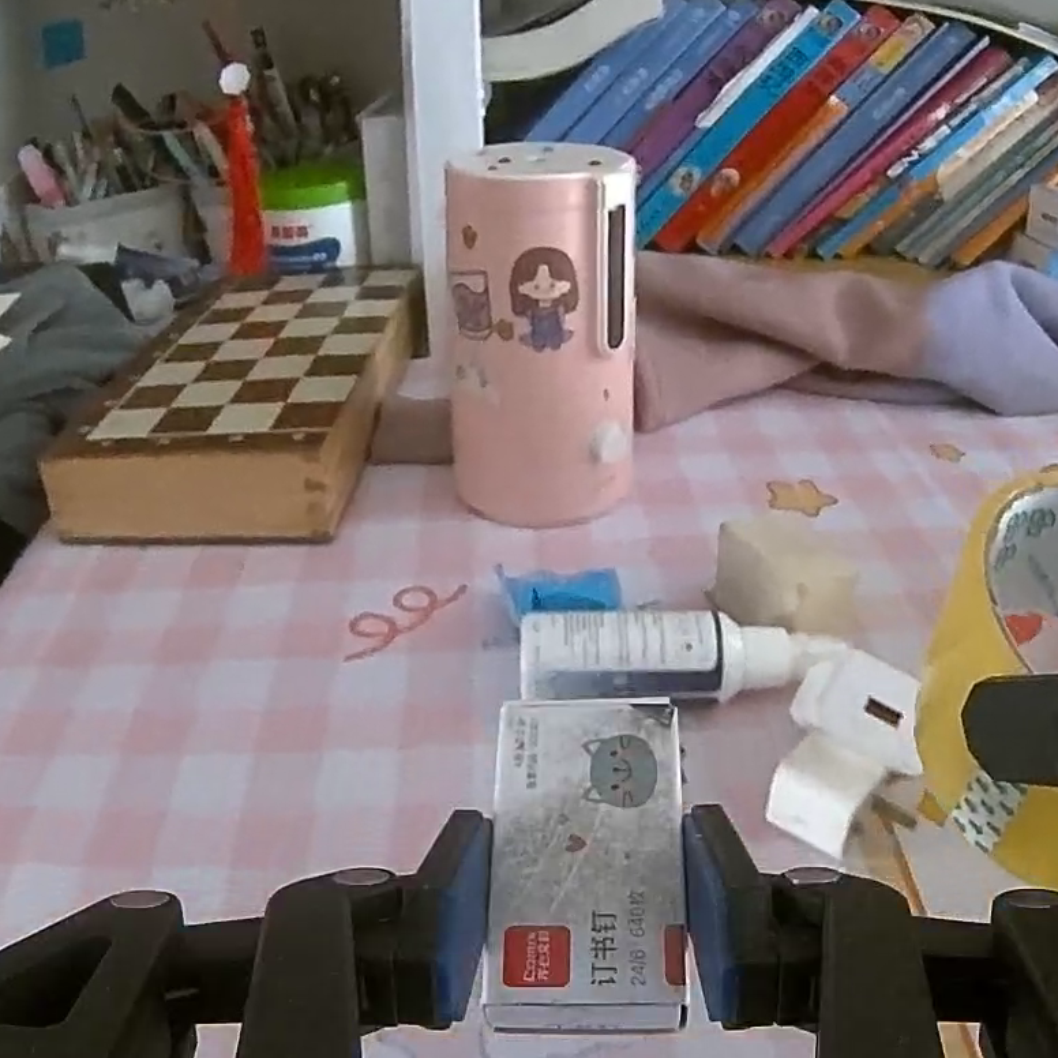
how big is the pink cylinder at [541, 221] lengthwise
17.2 centimetres.
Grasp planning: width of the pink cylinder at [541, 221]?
7.7 centimetres.
